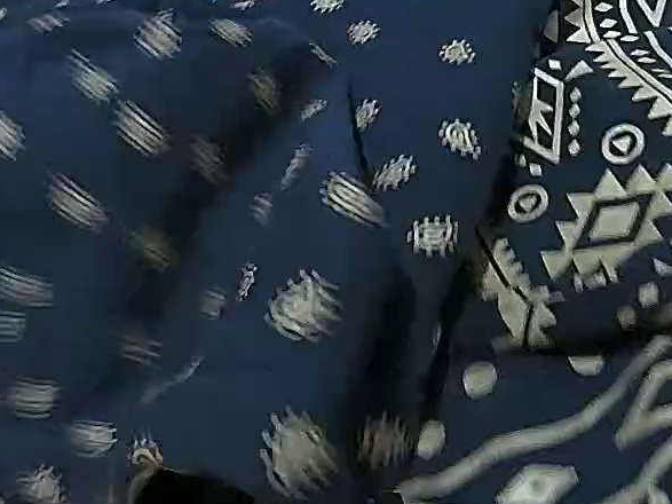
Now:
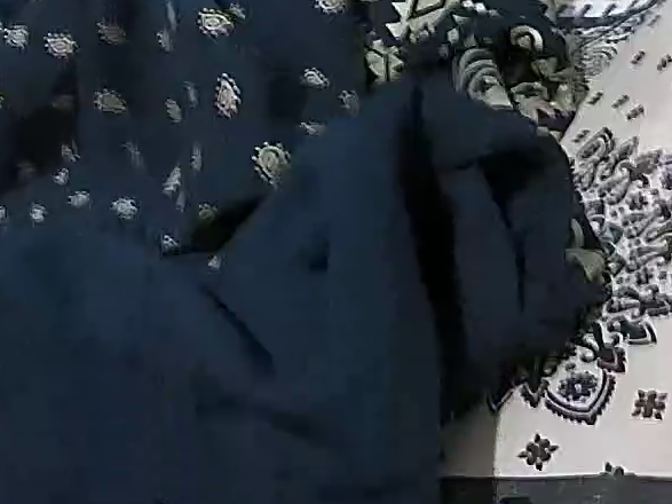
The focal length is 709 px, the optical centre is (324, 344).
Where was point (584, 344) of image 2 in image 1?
out of view
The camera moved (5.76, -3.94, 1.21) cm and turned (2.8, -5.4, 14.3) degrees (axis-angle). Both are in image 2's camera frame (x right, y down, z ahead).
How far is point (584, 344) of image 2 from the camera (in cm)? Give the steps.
Same point in image 1: out of view, so can't triangulate
Estimated depth ≈ 13.9 cm
